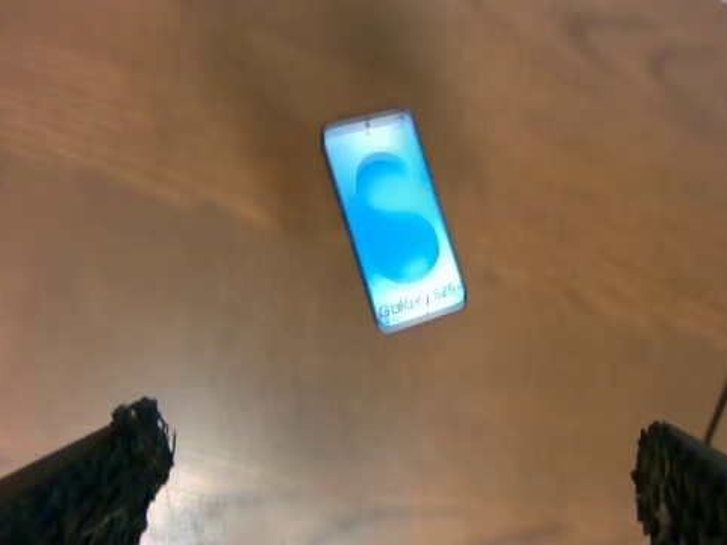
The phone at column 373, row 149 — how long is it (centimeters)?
16.3 centimeters
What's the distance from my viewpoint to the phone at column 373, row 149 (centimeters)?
37.8 centimeters
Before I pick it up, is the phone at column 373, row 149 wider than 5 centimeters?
yes
